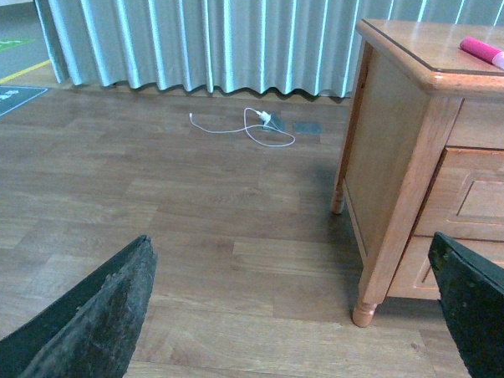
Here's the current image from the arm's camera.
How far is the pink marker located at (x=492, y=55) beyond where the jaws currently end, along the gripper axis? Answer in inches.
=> Approximately 13.4 inches
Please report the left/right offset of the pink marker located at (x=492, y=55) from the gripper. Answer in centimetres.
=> 27.6 centimetres right
